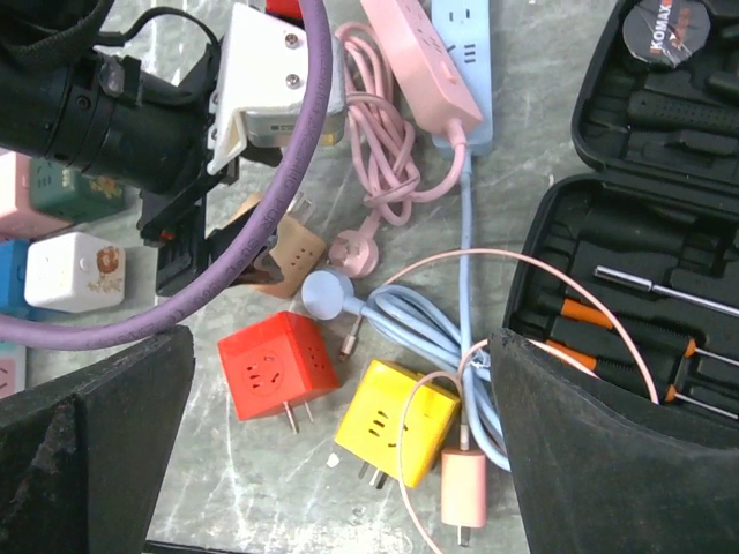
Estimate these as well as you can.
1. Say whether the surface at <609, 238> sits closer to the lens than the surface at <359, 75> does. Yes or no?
Yes
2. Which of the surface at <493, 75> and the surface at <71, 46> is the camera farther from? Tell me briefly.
The surface at <493, 75> is more distant.
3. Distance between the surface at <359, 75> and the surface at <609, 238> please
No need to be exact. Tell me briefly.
Straight line: 242 millimetres.
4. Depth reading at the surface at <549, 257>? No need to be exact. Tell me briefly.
The depth is 351 millimetres.
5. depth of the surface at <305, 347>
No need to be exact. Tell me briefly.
Estimated at 349 millimetres.
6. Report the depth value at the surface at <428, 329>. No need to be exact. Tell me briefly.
The surface at <428, 329> sits about 342 millimetres away.
